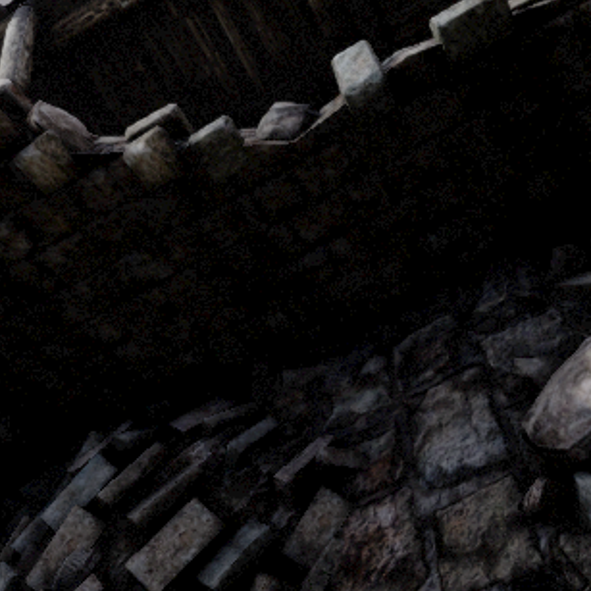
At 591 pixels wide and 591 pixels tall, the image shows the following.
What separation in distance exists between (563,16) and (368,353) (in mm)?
3349

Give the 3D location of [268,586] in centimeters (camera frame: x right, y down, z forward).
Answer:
(-18, 213, 439)

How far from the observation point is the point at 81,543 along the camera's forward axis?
5.19 meters

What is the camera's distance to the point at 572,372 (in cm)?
422

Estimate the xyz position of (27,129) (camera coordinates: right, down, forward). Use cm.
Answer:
(-222, -136, 542)

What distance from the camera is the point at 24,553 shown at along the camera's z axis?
5297mm

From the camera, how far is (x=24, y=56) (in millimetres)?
9288

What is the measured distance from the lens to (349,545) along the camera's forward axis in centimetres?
465

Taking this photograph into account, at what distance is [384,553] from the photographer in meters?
4.46

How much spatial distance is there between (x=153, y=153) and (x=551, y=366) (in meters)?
3.69

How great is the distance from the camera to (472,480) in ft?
14.8

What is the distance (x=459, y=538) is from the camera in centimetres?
424

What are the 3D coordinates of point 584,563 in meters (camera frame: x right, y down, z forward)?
(1.82, 1.69, 3.66)

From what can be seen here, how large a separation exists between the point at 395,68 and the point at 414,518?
3525mm

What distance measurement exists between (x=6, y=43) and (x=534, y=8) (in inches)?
307

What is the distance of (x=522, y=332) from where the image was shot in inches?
208
